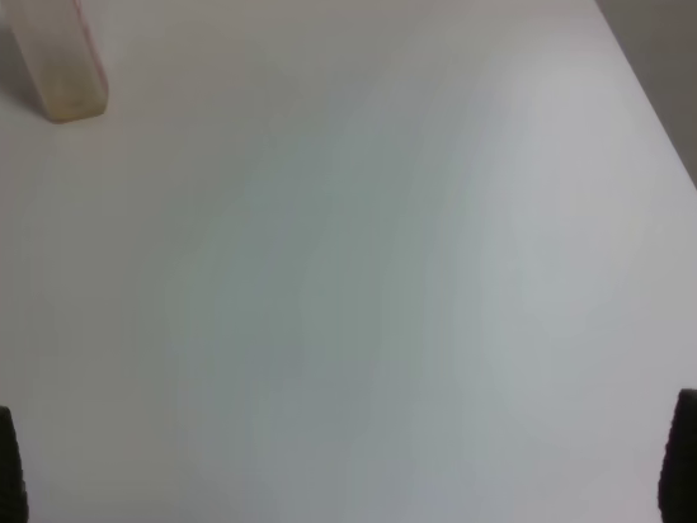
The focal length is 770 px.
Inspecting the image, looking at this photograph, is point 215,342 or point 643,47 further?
point 643,47

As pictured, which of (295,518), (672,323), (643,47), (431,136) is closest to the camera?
(295,518)

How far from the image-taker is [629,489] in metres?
0.354

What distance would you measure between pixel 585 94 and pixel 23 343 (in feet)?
1.283

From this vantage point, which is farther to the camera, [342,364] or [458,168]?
[458,168]

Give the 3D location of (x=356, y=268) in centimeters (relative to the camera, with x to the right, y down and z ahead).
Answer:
(0.4, 0.4, 42.9)

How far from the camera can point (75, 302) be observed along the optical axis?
0.404 metres

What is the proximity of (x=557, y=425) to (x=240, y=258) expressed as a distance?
0.617 feet

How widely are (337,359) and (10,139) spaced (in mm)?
257

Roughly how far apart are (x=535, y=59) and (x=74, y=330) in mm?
368

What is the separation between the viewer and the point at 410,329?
40.5 cm

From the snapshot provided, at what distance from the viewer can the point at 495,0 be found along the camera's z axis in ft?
1.997

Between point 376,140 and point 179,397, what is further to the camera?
point 376,140

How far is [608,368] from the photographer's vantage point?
0.395 metres

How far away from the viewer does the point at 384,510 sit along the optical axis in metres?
0.341

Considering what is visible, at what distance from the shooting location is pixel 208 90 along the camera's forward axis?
1.715 ft

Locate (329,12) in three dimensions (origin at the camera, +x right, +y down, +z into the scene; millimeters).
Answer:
(-14, -188, 589)

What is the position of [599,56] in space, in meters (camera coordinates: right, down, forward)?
(0.180, -0.147, 0.568)

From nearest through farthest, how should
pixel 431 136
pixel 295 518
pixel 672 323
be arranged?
1. pixel 295 518
2. pixel 672 323
3. pixel 431 136

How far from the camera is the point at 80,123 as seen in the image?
49.5 cm

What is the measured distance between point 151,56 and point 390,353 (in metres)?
0.289

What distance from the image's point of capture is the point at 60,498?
1.103 feet

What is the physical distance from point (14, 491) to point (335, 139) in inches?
15.83
